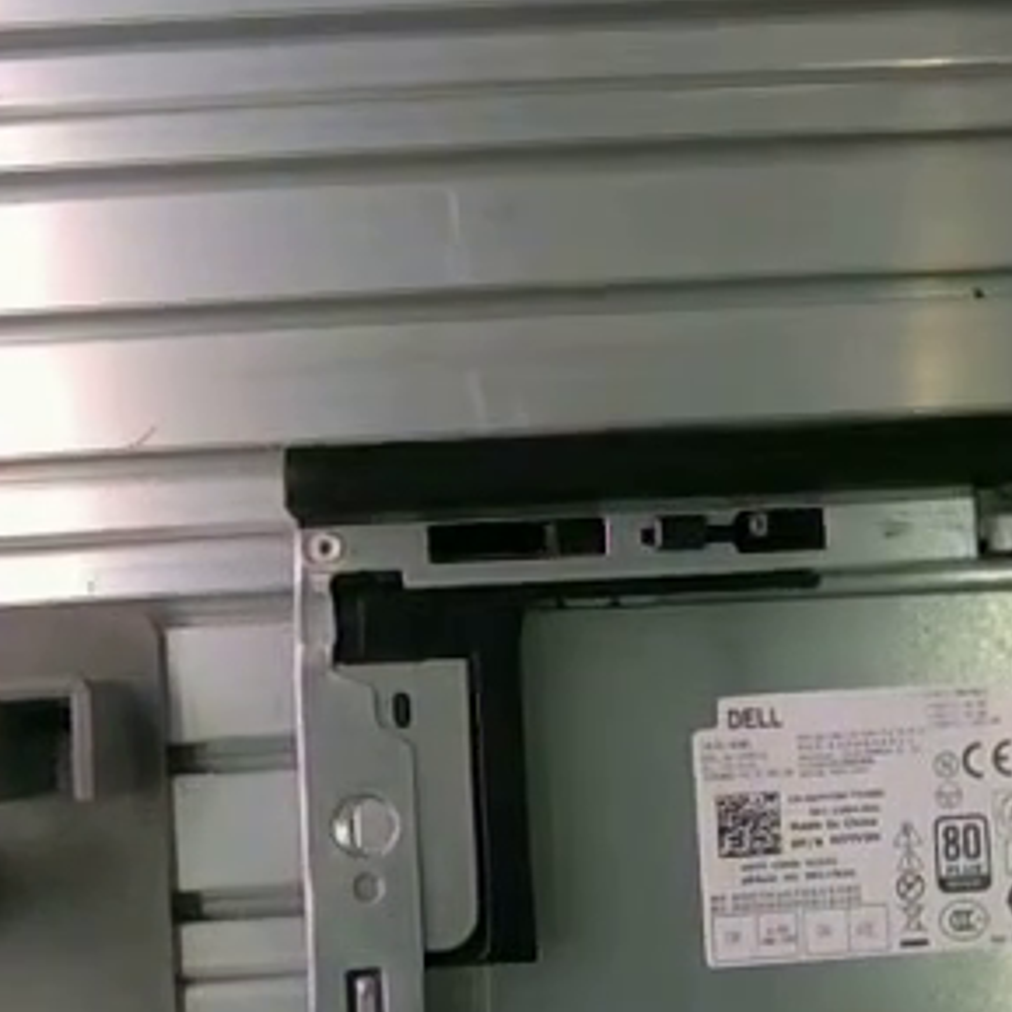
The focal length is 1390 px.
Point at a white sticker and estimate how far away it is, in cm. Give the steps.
Pixel: (954, 814)
Edges: (930, 689), (945, 951)
Size in pixels = sqrt((945 - 930)^2 + (951 - 689)^2) = 262 px
True size: about 4.2 cm
Depth = focal length * true size / size in pixels = 1390 * 4.2 / 262 = 22.3 cm
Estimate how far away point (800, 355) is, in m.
0.380
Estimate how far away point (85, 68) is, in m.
0.378
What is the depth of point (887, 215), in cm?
38.2
